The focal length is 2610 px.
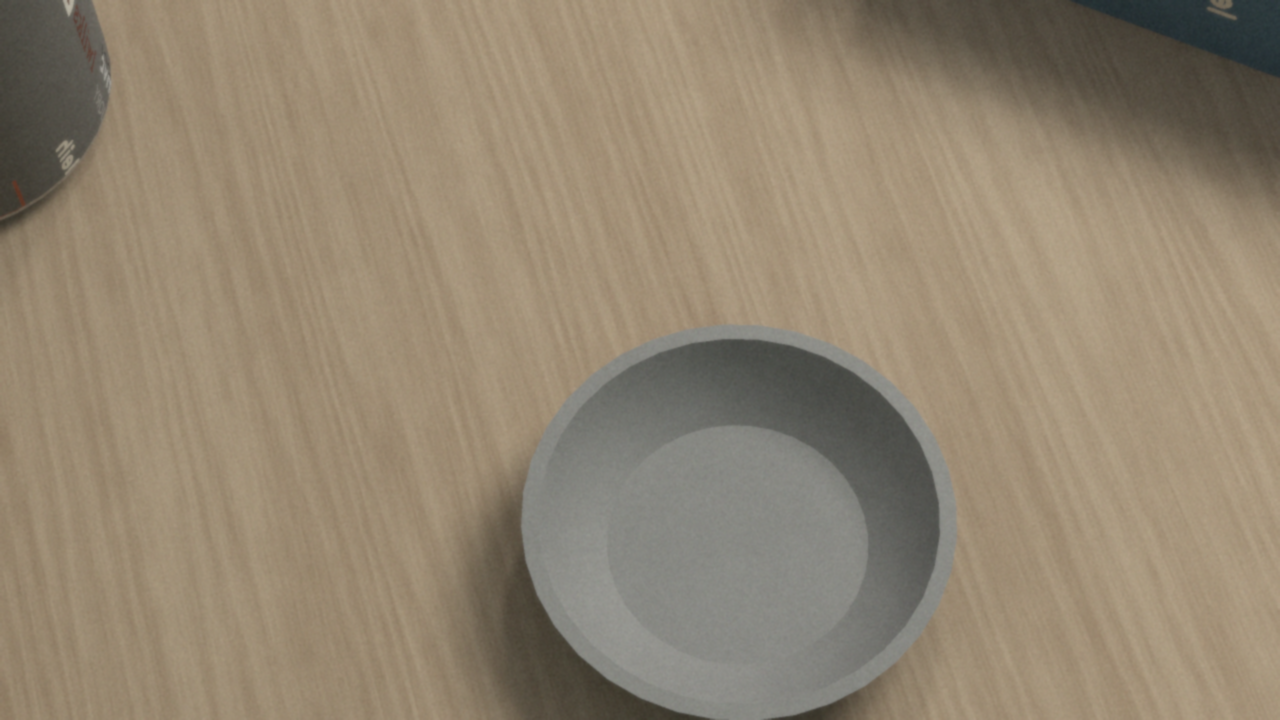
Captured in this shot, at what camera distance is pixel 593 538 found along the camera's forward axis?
0.469 m

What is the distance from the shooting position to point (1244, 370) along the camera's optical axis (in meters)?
0.490

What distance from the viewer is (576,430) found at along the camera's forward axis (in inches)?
18.52

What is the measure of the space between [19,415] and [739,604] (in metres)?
0.140

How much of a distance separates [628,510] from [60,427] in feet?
0.354

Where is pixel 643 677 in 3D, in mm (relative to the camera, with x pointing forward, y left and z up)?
(447, -1, -54)

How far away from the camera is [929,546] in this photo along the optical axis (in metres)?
0.459

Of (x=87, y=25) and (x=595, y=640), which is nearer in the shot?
(x=595, y=640)

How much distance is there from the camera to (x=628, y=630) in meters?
0.460

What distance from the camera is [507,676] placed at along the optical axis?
0.463 meters

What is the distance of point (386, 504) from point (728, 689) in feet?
0.243

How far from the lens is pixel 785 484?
0.476 m

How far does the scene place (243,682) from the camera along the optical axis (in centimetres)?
46.3

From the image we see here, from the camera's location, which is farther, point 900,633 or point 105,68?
point 105,68

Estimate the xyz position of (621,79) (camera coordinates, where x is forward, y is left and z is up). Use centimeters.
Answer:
(52.3, 0.4, 5.6)

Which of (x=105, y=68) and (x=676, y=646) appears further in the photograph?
(x=105, y=68)
